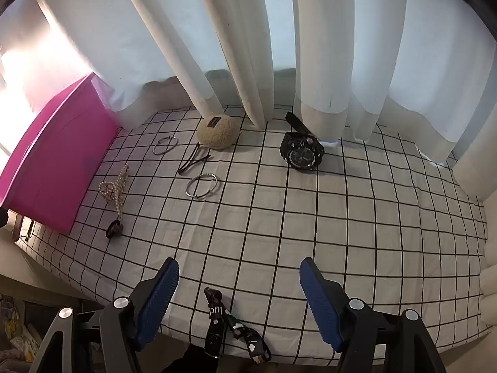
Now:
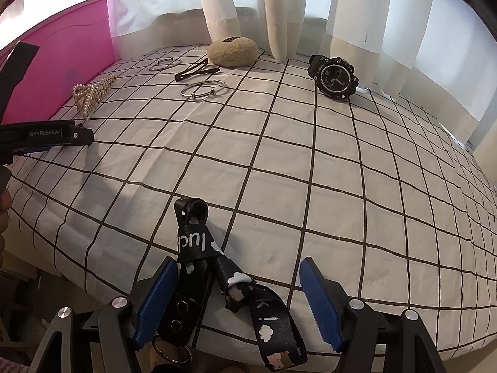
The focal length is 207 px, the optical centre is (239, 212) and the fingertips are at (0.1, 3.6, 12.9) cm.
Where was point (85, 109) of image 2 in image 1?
[116, 204]
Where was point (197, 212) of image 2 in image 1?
[217, 296]
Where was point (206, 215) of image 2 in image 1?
[221, 296]
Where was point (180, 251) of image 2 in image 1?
[211, 315]
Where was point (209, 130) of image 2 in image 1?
[213, 232]
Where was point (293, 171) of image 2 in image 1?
[266, 259]
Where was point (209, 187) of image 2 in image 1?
[219, 276]
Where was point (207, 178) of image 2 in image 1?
[217, 270]
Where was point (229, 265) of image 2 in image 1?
[233, 319]
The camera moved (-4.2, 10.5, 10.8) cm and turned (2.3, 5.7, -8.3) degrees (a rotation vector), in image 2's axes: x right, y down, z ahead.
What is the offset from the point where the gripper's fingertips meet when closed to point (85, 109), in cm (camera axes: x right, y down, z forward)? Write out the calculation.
Match in image 1: (116, 204)
Lens distortion: too large to triangulate
Depth ≈ 18.0 cm
Right of the camera ≈ -19.2 cm
Down from the camera ≈ -12.9 cm
From the fingertips = (right, down, depth) − fingertips = (-19.2, -12.9, 18.0) − (0.1, 3.6, 12.9) = (-19.3, -16.5, 5.1) cm
Is that point where the fingertips would close? no
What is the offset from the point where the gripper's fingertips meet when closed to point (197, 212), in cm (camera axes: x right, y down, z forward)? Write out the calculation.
Match in image 1: (217, 296)
Lens distortion: too large to triangulate
Depth ≈ 11.9 cm
Right of the camera = (x − centre x) × depth / focal length = (197 − 239) × 11.9 / 207 = -2.4 cm
Down from the camera = (y − centre y) × depth / focal length = (212 − 212) × 11.9 / 207 = 0.0 cm
From the fingertips = (right, down, depth) − fingertips = (-2.4, 0.0, 11.9) − (0.1, 3.6, 12.9) = (-2.5, -3.6, -1.0) cm
Is that point where the fingertips would close? no
